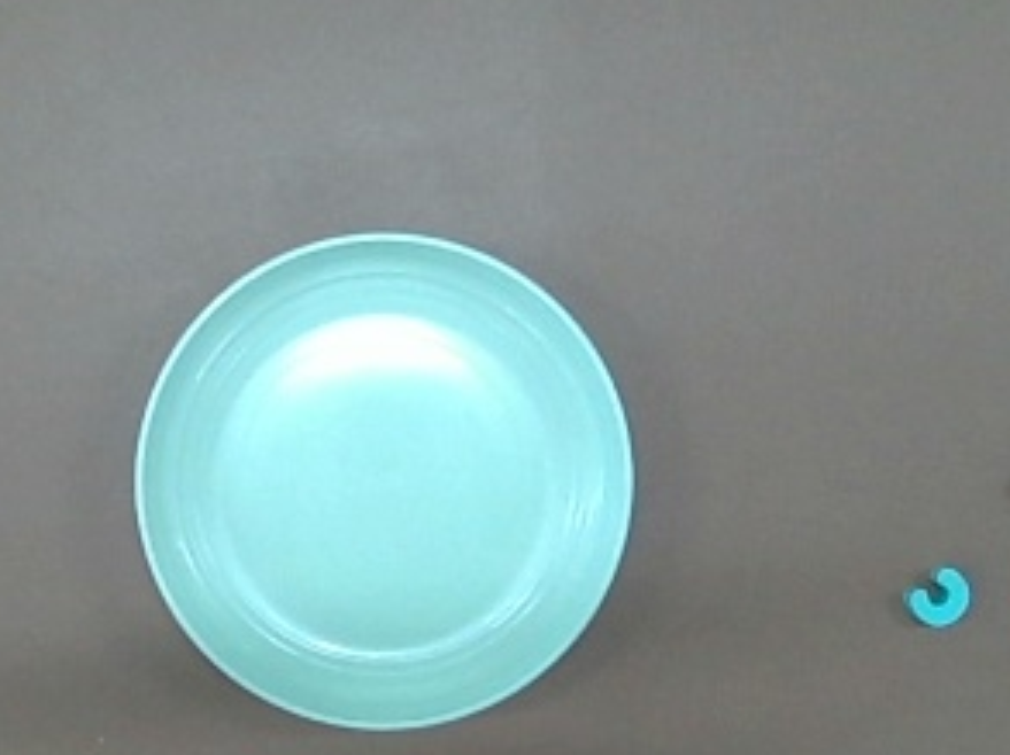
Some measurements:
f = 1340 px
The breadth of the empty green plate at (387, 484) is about 19.8 cm.
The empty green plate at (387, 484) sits 54.7 cm from the camera.
